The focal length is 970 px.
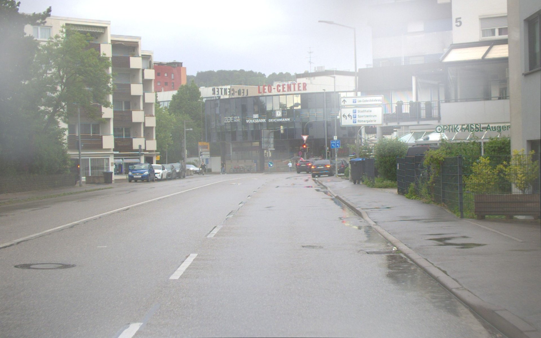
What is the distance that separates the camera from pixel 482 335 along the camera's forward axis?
8086mm

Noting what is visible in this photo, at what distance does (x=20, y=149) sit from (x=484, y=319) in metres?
41.7

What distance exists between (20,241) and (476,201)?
11236 mm

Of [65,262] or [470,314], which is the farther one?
[65,262]

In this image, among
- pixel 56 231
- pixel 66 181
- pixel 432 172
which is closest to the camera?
pixel 56 231

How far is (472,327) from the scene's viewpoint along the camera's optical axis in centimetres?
862

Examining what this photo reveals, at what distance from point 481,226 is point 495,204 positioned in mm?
2733

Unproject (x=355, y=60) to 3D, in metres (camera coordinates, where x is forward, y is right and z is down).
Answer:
(50.09, 4.50, -5.44)

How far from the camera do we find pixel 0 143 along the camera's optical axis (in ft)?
142

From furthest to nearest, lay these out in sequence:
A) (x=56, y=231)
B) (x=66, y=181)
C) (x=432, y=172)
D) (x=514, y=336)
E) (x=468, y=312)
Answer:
(x=66, y=181) > (x=432, y=172) > (x=56, y=231) > (x=468, y=312) > (x=514, y=336)

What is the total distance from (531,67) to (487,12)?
32.6 m

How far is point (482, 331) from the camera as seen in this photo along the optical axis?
27.1 ft

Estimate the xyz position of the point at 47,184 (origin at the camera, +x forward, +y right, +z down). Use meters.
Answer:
(51.63, -11.83, 1.03)

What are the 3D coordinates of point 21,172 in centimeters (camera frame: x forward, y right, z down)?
(4795, -1230, 33)

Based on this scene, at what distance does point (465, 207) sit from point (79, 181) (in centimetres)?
4046

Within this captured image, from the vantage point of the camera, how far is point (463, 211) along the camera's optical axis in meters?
23.1

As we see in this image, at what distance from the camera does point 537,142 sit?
22645 millimetres

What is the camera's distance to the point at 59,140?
5452 cm

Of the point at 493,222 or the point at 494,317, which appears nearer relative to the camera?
the point at 494,317

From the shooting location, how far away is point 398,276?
49489mm

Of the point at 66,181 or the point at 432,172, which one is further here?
the point at 66,181

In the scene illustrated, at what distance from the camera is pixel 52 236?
17.6 metres

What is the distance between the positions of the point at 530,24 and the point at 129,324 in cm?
1680
